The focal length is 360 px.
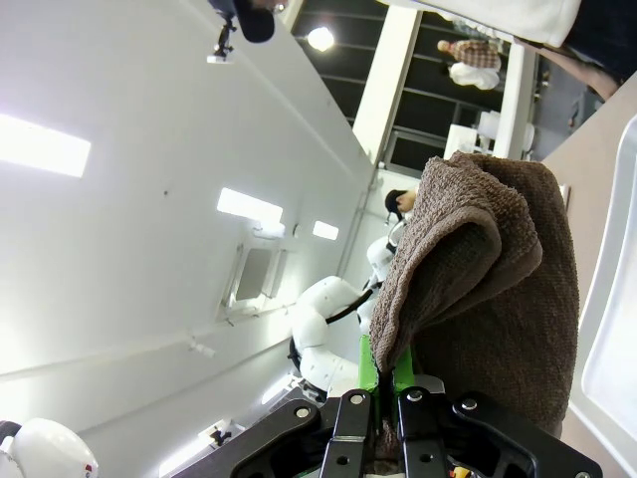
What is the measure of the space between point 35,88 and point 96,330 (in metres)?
1.347

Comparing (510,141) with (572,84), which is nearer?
(510,141)

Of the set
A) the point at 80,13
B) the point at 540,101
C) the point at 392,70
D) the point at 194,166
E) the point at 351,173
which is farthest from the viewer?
the point at 392,70

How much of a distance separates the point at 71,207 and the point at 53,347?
74.3 cm

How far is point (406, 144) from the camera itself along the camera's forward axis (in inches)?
249.24

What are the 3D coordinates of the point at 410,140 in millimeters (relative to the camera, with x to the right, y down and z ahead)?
(1790, -1996, 6311)

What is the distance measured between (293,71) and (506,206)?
3.329m

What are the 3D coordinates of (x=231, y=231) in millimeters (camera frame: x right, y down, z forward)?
(-659, -148, 2884)

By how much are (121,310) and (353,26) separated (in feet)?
22.409

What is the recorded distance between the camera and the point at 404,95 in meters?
6.440

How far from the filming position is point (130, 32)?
1.450 metres

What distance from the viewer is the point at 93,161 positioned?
5.063 feet

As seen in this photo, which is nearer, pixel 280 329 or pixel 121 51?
pixel 121 51

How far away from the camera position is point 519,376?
4.87 inches

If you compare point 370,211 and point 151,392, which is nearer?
point 151,392

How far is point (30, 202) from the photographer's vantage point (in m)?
1.267

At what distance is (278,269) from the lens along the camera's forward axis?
12.670 ft

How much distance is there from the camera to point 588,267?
0.419 meters

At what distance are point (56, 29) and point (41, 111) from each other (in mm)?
376

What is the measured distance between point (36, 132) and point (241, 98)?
5.189 ft

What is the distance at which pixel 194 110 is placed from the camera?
209.9cm

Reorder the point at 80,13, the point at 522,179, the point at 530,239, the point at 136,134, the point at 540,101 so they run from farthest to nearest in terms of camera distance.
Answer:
the point at 540,101 → the point at 136,134 → the point at 80,13 → the point at 522,179 → the point at 530,239

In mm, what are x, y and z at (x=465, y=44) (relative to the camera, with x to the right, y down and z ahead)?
(2090, -2818, 4135)
